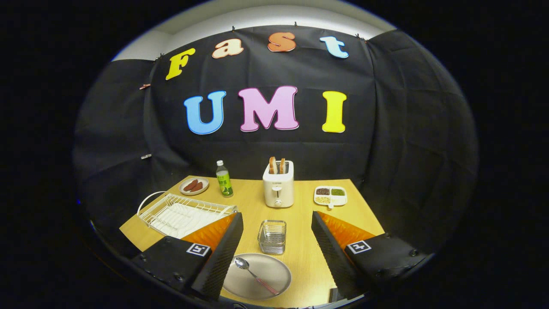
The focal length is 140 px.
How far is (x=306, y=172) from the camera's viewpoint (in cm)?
89.2

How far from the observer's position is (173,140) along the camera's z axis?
847mm

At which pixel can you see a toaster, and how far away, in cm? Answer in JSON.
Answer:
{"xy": [279, 186], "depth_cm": 52.0}

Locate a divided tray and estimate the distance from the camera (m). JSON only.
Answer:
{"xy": [330, 196], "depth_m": 0.595}

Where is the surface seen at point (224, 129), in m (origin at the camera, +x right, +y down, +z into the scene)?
(-0.336, -0.217, 0.808)

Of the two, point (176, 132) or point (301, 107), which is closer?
point (301, 107)

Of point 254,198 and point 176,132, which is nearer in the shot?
point 254,198

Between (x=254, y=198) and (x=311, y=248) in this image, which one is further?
(x=254, y=198)

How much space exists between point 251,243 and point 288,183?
0.937 ft

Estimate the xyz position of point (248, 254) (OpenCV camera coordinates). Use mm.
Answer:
(-81, 300, 298)

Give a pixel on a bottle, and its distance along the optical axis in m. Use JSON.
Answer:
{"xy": [224, 179], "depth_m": 0.617}

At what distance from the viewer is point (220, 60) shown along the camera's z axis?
646 mm

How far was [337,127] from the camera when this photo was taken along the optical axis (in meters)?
0.794

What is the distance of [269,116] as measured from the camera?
775 mm

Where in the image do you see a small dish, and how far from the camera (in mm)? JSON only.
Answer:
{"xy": [194, 186], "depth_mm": 723}

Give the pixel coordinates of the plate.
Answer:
[257,276]

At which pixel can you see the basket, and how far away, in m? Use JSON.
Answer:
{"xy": [272, 237], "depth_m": 0.381}

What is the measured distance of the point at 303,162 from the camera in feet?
2.854

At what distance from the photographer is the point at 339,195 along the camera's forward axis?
0.591m

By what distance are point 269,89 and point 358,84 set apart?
0.591 metres

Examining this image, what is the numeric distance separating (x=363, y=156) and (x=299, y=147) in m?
0.475

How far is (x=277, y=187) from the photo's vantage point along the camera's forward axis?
519mm

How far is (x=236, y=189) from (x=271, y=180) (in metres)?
0.306
